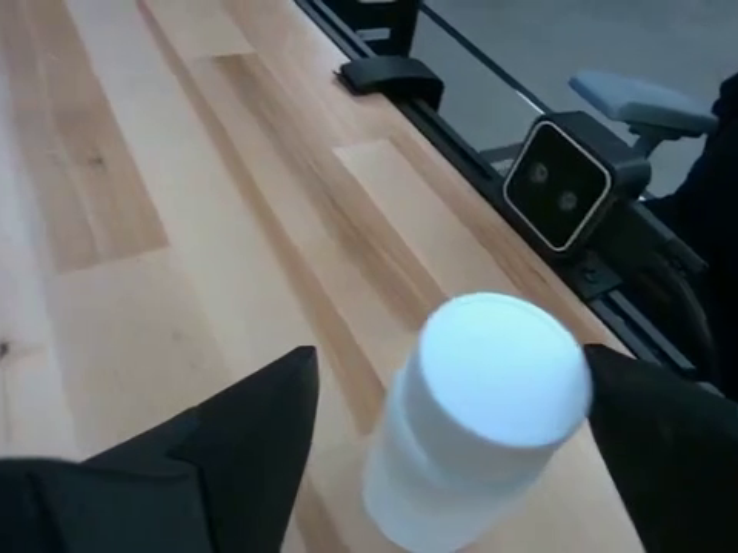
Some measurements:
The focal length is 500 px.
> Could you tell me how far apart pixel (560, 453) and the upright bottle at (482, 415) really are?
9.0 cm
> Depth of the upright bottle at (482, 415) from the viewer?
8.8 cm
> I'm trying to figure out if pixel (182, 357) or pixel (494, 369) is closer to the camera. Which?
pixel (494, 369)
